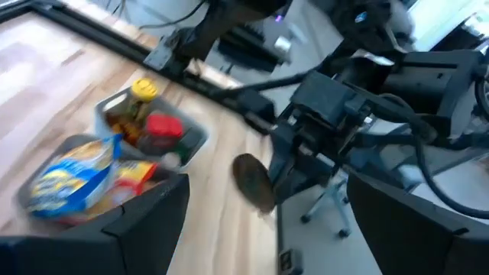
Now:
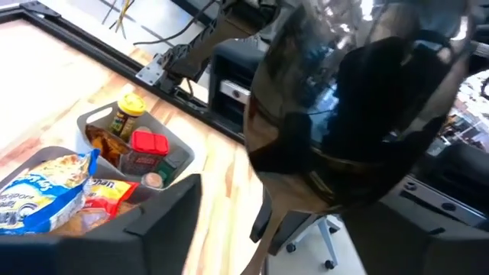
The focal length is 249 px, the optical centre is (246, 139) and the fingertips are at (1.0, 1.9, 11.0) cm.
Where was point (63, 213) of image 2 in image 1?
[95, 193]
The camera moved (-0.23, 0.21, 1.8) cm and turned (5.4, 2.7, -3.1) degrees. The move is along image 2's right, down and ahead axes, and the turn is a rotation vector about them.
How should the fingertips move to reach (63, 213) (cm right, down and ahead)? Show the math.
Same point in image 1: (95, 193)
Lens distortion: small
Corrected for the turn = (95, 193) rotated by (-5.4, -2.7, 3.1) degrees = (71, 211)
Shift in x = 71 - 63 = 8 px, too small to triangulate
Depth ≈ 26.5 cm
Right of the camera ≈ -19.9 cm
Down from the camera ≈ 8.0 cm
From the fingertips = (right, down, depth) - fingertips = (-19.9, 8.0, 26.5) - (1.0, 1.9, 11.0) = (-20.9, 6.1, 15.5) cm
Between the fingers? no
